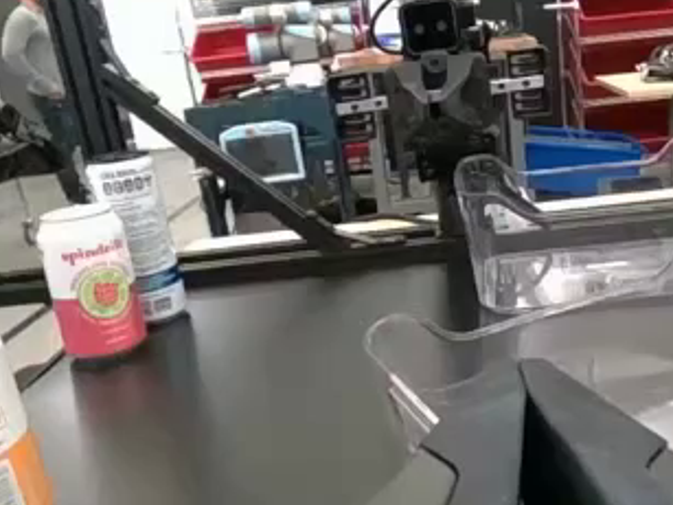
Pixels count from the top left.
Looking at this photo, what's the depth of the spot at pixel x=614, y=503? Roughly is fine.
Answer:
About 6 cm.
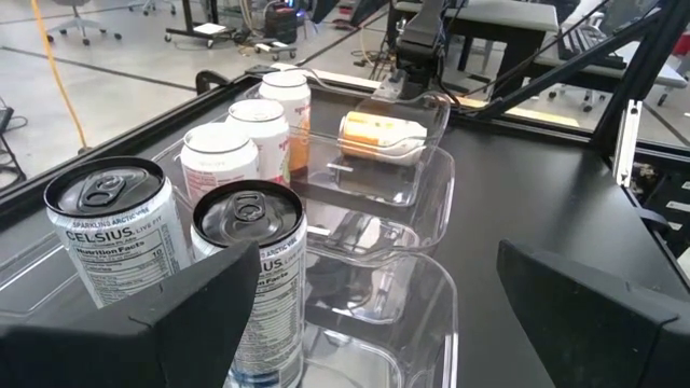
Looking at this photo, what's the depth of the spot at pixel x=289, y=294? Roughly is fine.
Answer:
About 18 cm.
